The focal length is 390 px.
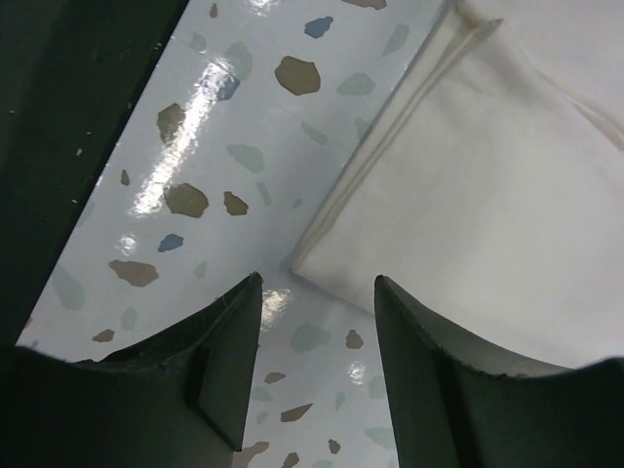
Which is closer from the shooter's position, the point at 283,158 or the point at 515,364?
the point at 515,364

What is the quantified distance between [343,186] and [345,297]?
0.05 m

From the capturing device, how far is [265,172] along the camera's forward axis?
167 mm

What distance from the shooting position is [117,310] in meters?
0.17

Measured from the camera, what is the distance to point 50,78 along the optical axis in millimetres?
146

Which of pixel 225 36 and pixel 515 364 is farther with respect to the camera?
pixel 225 36

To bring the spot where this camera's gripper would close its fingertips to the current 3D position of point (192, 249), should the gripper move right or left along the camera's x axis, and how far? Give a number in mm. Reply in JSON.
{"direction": "left", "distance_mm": 55}

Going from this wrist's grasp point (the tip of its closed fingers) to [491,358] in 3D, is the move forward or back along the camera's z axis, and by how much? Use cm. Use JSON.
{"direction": "back", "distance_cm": 7.2}

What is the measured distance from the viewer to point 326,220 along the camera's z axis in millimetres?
175

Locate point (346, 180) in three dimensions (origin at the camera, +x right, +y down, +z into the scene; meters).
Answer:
(0.012, -0.026, 0.172)

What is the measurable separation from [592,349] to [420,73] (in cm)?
17.7

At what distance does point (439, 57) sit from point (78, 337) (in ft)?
0.67

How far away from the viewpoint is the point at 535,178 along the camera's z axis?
0.594ft

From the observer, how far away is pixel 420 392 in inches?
3.29

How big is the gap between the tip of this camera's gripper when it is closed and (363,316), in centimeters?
5.0

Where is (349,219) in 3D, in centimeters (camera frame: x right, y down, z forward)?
(1.4, -0.9, 17.6)

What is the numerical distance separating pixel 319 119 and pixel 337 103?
0.01 meters

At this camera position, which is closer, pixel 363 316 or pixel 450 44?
pixel 450 44

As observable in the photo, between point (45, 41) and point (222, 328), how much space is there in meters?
0.13

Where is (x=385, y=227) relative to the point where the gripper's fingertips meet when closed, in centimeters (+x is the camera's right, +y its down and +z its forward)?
(3.2, -2.4, 3.0)

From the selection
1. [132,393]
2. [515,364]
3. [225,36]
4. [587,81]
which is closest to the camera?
[132,393]

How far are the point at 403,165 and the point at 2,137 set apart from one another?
0.539 feet

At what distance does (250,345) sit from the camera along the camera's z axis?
0.409ft

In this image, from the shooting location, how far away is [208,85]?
15.5cm

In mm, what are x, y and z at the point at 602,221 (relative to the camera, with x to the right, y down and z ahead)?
(142, -9, 191)

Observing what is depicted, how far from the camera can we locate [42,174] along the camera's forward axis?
15.5 centimetres

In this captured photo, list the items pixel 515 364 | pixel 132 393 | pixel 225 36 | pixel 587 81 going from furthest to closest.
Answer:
1. pixel 587 81
2. pixel 225 36
3. pixel 515 364
4. pixel 132 393
